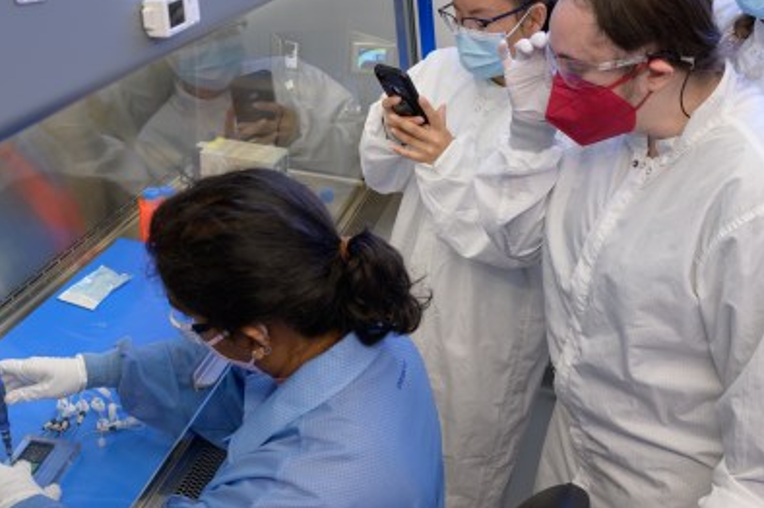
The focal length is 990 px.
From the image, estimate how long the eyeglasses at pixel (586, 68) really is.
[a] 0.19 m [b] 0.10 m [c] 0.27 m [d] 0.14 m
=> [a]
If I'm looking through this camera, how far away is the eyeglasses at pixel (586, 68)?
[a] 0.72 m [b] 2.28 m [c] 0.40 m [d] 1.28 m
=> [d]
Estimate the camera's range to the red face mask at pixel (592, 111).
[a] 1.31 m [b] 0.60 m [c] 0.28 m
=> [a]
